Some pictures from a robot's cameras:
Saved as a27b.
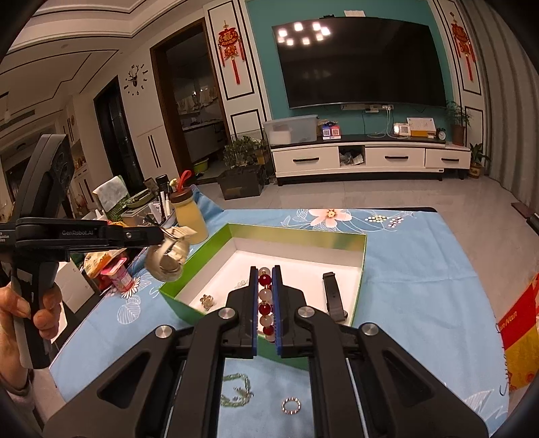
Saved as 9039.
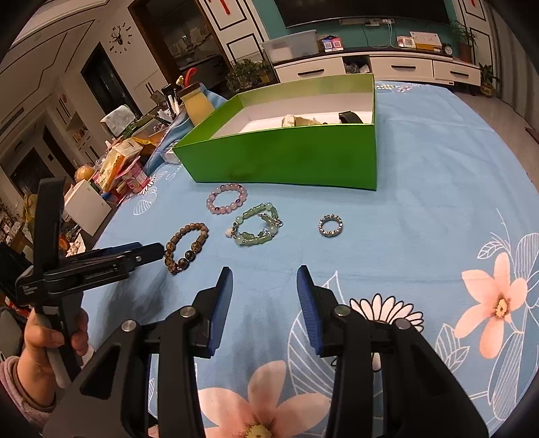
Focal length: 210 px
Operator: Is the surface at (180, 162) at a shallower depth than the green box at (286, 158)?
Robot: No.
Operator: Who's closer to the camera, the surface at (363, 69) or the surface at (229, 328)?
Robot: The surface at (229, 328) is in front.
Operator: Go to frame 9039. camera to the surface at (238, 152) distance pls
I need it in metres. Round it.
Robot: The surface at (238, 152) sits about 0.2 m away.
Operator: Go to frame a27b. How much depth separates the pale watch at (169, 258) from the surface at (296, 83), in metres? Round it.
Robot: Looks like 1.5 m.
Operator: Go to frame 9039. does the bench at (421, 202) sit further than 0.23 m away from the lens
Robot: No.
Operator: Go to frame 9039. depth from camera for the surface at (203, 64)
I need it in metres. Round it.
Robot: Estimated at 2.7 m.
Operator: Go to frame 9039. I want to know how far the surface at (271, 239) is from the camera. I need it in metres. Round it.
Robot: About 0.2 m from the camera.
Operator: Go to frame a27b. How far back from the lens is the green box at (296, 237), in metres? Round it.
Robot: 0.4 m or so.
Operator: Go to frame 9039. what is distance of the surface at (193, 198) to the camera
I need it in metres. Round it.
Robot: Estimated at 0.3 m.
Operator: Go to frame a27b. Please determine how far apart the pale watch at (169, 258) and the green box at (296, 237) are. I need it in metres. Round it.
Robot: Straight line: 0.2 m.
